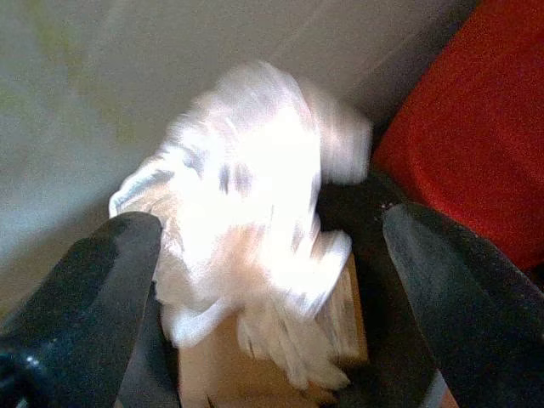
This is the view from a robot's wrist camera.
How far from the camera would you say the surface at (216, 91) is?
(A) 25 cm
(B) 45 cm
(A) 25 cm

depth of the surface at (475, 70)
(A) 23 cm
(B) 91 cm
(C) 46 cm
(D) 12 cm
(A) 23 cm

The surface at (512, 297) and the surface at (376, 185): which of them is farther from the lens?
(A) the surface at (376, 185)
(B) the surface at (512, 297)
(A) the surface at (376, 185)

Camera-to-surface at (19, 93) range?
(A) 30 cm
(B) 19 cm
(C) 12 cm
(B) 19 cm

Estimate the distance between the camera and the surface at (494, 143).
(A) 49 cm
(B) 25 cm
(B) 25 cm

